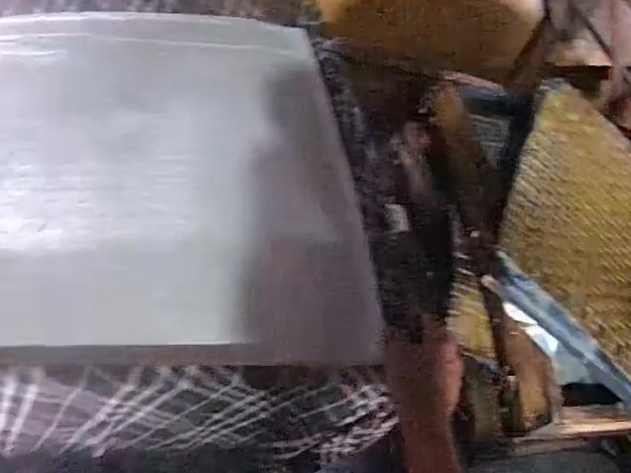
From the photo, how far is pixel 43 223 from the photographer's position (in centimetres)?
54.1

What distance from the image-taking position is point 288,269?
575mm

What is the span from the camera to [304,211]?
0.629 meters

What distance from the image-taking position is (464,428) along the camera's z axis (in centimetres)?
84.3

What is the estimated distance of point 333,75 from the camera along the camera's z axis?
73.7 centimetres

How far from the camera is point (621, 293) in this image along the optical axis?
2.444 feet

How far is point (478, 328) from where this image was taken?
0.783 metres
